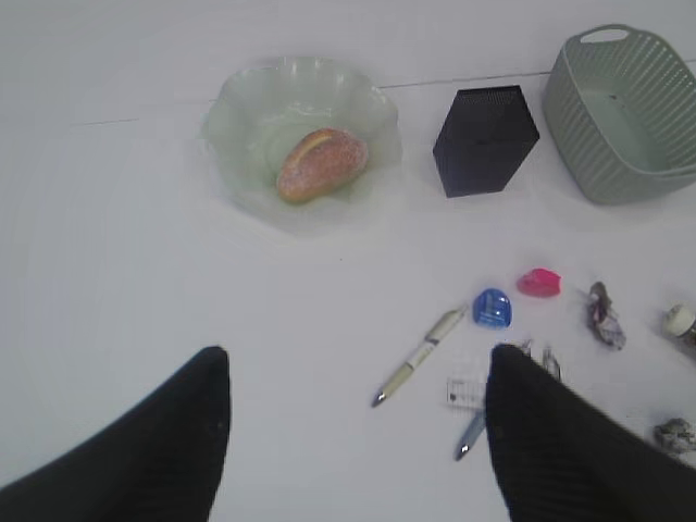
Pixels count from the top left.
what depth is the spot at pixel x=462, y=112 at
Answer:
58.1 centimetres.
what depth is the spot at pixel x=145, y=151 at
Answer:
61.7 centimetres.
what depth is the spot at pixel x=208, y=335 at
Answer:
53.1 centimetres.
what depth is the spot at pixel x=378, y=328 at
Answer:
55.2 centimetres.
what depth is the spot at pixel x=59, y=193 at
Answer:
58.3 centimetres.
